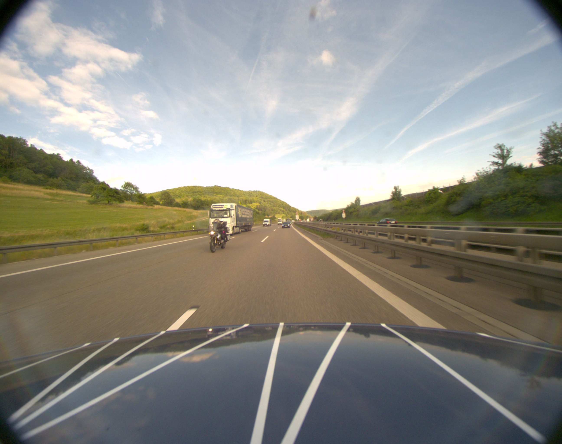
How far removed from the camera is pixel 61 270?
306 inches

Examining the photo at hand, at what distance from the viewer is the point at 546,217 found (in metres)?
19.5

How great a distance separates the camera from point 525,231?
656 inches

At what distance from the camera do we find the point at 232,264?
7.84 meters

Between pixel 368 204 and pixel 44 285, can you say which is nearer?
pixel 44 285

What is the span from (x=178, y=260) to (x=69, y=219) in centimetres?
4745

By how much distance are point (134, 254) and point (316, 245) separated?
1070cm

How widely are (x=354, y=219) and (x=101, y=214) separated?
251 feet

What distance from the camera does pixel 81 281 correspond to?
6.07 meters

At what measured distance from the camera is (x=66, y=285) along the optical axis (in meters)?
5.69

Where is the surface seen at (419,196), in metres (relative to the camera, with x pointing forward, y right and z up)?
(44.92, 31.18, 6.26)

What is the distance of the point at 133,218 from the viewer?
47943mm

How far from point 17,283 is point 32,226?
37523 mm

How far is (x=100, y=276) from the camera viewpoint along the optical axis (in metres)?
6.67

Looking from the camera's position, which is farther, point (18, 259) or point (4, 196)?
point (4, 196)

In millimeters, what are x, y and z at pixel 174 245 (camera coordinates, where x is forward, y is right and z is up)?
(15071, -8204, -1637)

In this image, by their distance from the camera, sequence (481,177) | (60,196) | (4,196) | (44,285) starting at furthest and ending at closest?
(60,196)
(4,196)
(481,177)
(44,285)

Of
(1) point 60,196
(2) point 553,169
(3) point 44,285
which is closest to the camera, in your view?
(3) point 44,285

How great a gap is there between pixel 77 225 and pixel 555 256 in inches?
1997

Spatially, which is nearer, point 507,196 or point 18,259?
point 18,259

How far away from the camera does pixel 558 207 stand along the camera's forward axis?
19.5 m

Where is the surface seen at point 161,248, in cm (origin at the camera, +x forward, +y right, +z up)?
(1335, -818, -167)

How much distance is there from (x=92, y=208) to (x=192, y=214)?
2773cm
